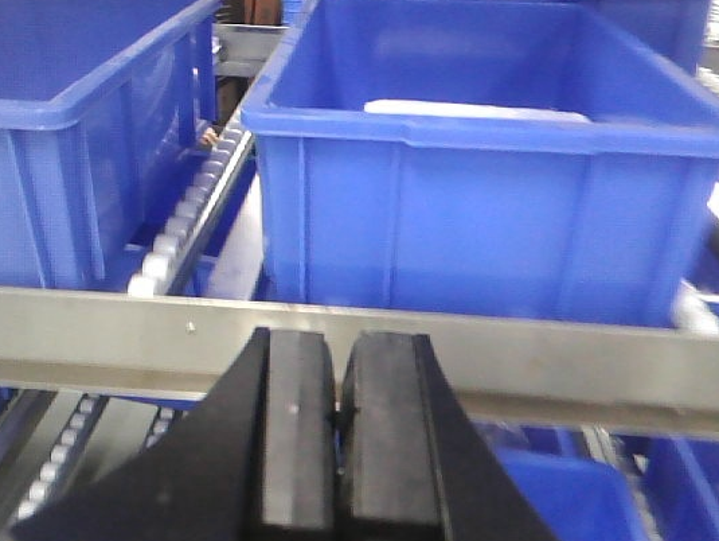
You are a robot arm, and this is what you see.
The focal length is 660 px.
### How far is pixel 105,104 from me, looking through this camera in inches? Just the number.
20.5

### Depth reading at pixel 526,136 in inches? Just the number.
17.4

### how much farther is the steel rail at 108,334 compared to pixel 31,139
In inches, please. Just the number.
2.8

### At what distance from the camera does pixel 71,525 appear in inches? Just the number.
2.7

